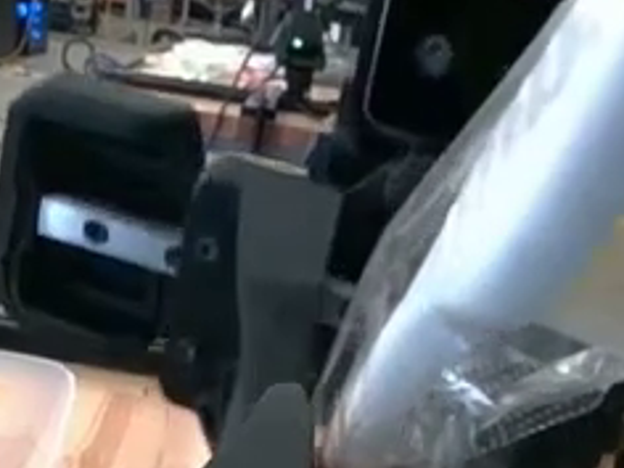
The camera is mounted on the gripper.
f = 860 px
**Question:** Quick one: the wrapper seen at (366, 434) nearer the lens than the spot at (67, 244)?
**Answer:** yes

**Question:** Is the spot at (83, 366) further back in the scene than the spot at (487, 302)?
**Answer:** yes

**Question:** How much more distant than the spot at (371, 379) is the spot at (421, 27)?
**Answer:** Close to 10.4 centimetres.

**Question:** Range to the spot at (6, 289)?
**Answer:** It's 20.0 centimetres away.

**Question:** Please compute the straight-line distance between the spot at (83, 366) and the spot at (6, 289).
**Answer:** Approximately 39.5 centimetres.

